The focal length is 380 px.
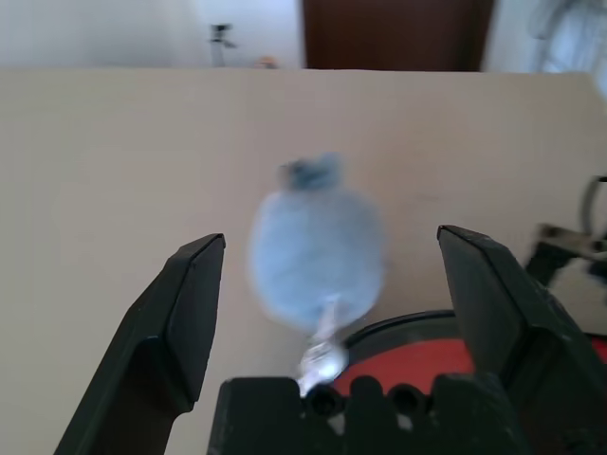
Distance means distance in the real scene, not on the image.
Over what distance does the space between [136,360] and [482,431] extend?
6.2 centimetres

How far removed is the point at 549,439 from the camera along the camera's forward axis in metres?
0.071

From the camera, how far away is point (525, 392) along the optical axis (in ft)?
0.257

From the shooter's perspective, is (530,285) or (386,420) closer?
(386,420)

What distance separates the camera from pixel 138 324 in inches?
3.09

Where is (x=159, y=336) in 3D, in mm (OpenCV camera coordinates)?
(-29, 21, 75)

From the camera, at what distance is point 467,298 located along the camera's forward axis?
102 millimetres

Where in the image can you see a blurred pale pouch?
[317, 251]

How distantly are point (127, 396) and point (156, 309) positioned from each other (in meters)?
0.019

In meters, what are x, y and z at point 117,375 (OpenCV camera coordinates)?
(-0.034, 0.027, 0.068)

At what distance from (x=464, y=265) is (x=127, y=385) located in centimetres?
8.8

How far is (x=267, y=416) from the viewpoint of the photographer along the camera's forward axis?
60mm

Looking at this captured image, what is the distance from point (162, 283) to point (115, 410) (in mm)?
30

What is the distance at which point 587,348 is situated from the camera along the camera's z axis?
0.069m

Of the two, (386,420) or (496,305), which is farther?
(496,305)

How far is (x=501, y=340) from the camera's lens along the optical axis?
8.3cm

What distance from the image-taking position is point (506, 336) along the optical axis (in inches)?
3.17
